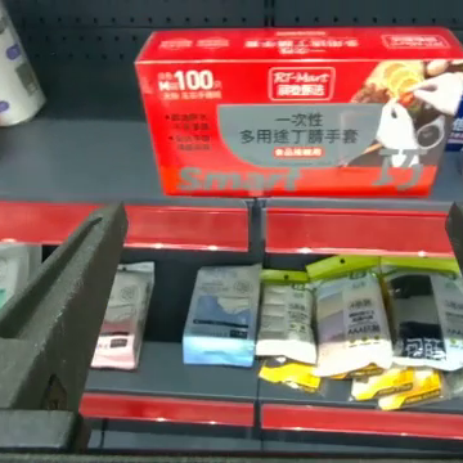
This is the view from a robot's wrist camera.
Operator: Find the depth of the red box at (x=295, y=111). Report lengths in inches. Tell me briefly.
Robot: In this image, the depth of the red box at (x=295, y=111) is roughly 12.7 in.
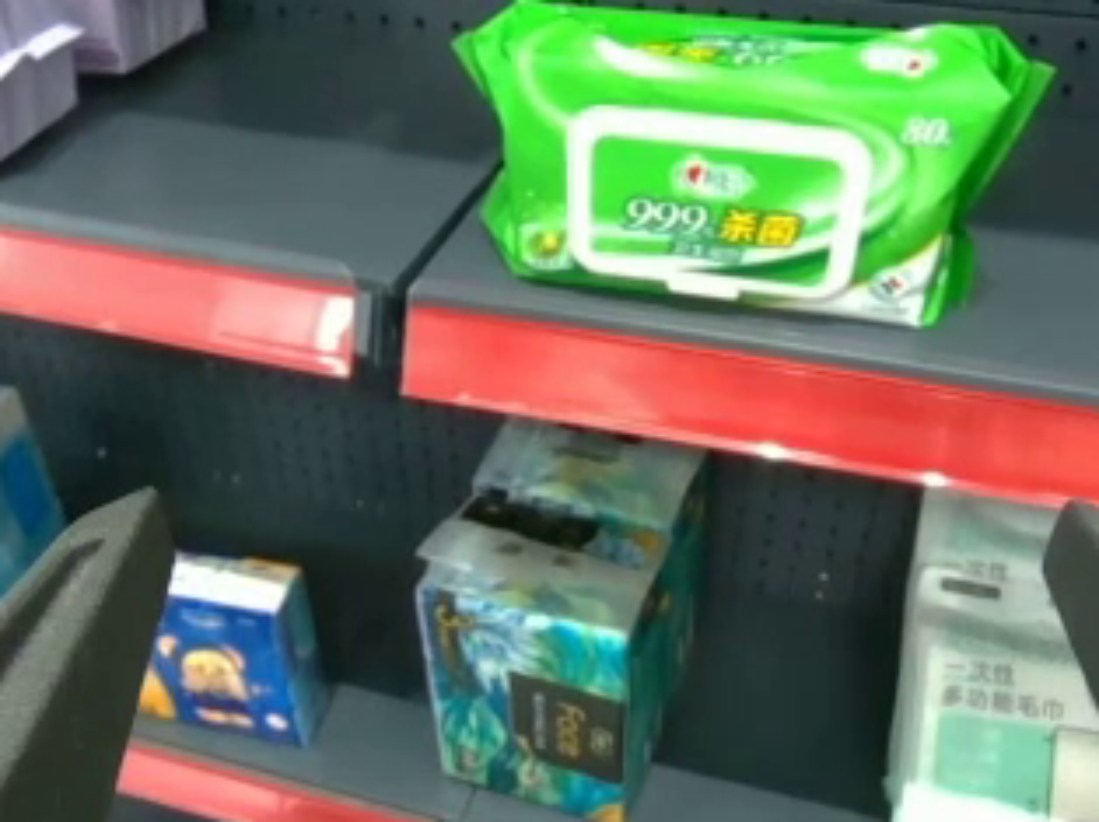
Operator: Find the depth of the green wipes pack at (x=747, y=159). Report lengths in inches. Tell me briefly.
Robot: In this image, the depth of the green wipes pack at (x=747, y=159) is roughly 16.9 in.
